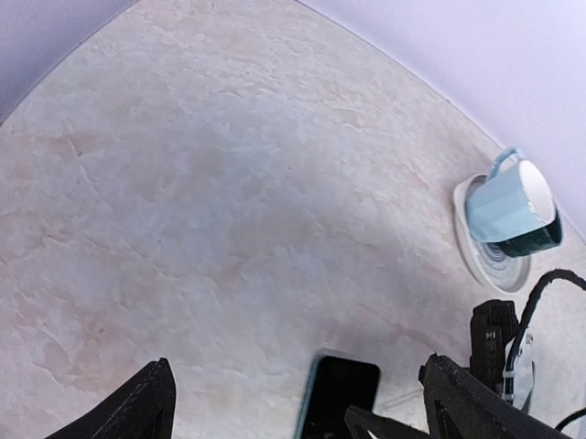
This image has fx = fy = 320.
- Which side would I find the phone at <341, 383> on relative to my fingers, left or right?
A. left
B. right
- B.
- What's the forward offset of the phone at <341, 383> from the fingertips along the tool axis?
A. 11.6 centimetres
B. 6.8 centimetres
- A.
